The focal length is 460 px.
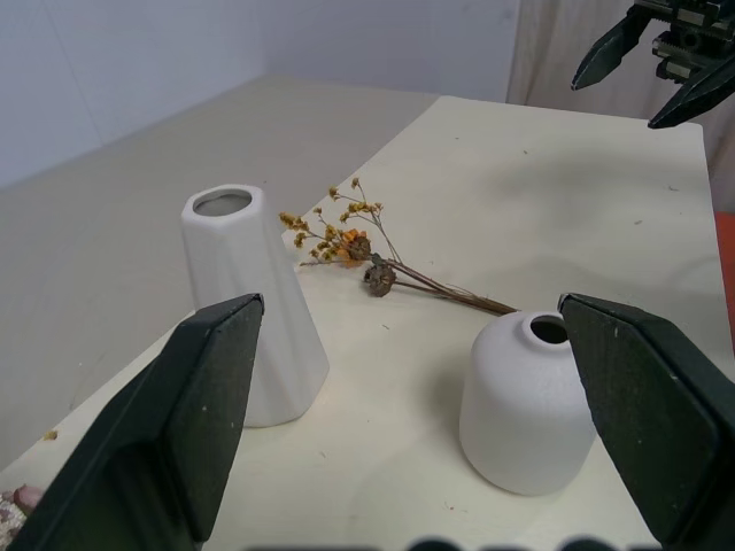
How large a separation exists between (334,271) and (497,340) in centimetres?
20.8

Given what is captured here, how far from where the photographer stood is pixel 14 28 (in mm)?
511

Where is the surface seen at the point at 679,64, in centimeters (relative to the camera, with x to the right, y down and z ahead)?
(21.0, -14.5, 30.2)

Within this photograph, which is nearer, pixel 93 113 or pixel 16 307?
pixel 16 307

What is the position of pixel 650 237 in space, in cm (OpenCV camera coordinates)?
(26.9, -3.9, 42.7)

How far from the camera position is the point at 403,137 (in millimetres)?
646

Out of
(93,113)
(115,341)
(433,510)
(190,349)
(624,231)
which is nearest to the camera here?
(190,349)

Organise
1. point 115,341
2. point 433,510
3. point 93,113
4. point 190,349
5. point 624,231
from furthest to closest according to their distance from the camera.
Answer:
point 93,113 > point 624,231 > point 115,341 > point 433,510 > point 190,349

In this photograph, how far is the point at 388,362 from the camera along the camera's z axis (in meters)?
0.320

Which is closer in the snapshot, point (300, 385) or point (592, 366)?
point (592, 366)

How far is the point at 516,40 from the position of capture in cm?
105.5

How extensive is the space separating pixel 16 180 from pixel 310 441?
536mm

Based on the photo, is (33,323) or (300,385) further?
(33,323)

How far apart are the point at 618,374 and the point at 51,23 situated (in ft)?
2.338

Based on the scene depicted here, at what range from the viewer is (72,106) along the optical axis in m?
0.589

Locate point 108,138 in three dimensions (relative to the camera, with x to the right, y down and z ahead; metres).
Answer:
(-0.377, -0.202, 0.645)

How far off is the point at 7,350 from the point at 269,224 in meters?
0.265

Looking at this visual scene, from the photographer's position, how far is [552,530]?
0.226 meters

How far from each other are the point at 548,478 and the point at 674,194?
401 mm

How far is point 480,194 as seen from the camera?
500mm

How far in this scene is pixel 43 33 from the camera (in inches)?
21.15

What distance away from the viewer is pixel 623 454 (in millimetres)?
80
